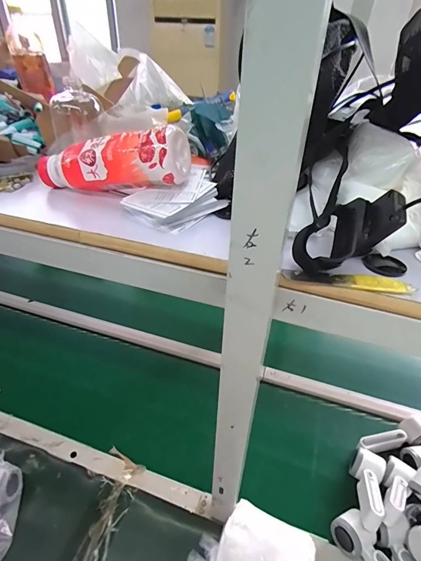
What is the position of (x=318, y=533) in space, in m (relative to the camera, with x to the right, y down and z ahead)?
(0.202, 0.472, 0.611)

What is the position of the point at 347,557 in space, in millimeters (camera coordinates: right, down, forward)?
(239, 483, 570)

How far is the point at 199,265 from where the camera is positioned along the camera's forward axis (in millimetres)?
331

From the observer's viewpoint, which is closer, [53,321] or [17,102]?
[17,102]

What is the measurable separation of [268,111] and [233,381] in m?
0.26

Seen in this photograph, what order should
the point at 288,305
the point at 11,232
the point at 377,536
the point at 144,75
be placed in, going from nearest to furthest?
the point at 288,305, the point at 11,232, the point at 377,536, the point at 144,75

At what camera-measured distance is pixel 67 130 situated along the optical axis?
19.48 inches

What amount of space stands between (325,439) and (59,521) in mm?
578

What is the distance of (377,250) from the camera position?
0.34 metres

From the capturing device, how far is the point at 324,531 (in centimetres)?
61.1

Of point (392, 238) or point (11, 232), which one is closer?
point (392, 238)

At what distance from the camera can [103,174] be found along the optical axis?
406 millimetres

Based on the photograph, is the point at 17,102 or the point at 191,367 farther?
the point at 191,367

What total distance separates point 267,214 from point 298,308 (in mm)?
119

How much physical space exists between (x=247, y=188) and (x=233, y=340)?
15.1 cm

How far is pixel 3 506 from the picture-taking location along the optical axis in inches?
23.34

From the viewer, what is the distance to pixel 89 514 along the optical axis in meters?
0.61

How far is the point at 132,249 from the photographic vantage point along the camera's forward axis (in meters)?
0.35

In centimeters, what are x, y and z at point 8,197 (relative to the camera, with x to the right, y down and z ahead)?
(-27.0, -11.1, 44.9)

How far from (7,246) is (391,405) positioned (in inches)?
33.55

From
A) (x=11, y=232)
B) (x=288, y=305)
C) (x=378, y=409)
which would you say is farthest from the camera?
(x=378, y=409)

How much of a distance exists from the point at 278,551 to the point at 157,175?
56.9 centimetres

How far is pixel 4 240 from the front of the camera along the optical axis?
40.7cm
